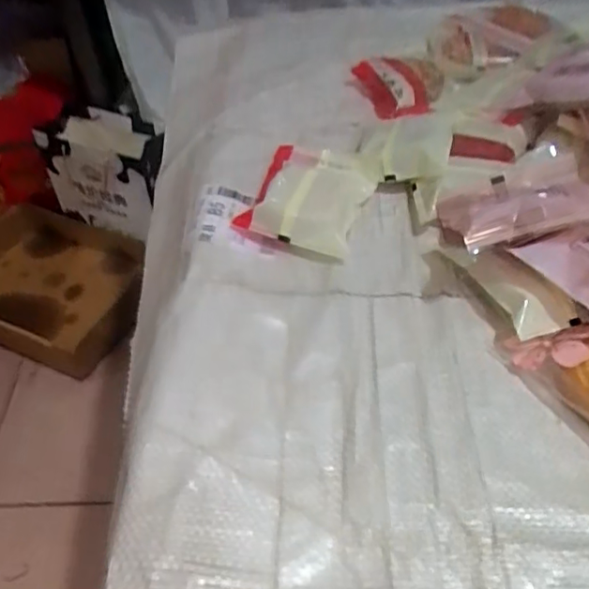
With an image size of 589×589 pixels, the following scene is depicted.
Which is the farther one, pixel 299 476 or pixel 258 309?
pixel 258 309

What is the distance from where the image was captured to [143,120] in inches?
48.99

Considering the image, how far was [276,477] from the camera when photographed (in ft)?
1.14

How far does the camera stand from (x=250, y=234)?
48.9 cm

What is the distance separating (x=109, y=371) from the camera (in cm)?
113.8

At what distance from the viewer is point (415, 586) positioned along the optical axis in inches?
11.93

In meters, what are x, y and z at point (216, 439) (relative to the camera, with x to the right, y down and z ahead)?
(-0.047, 0.086, 0.355)

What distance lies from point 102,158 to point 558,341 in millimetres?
998

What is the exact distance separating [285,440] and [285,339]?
8.1 cm

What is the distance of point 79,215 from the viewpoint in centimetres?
138.4

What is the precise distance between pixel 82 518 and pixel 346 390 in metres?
0.79

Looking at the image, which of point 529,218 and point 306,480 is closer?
point 306,480

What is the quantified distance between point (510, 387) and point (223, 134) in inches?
14.50

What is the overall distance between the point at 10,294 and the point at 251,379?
3.847 ft

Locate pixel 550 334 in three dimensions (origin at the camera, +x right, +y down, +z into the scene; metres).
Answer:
(0.169, 0.026, 0.394)

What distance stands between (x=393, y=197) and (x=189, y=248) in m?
0.18

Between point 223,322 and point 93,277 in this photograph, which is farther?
point 93,277

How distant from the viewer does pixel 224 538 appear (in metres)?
0.32

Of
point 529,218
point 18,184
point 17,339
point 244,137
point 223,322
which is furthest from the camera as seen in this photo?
point 18,184

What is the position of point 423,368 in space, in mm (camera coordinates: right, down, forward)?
(86, 49, 395)

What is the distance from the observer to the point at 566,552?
31.1cm

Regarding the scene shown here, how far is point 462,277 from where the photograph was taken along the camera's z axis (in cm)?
44.2

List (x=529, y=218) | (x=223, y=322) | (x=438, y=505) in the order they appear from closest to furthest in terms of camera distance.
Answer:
(x=438, y=505)
(x=529, y=218)
(x=223, y=322)
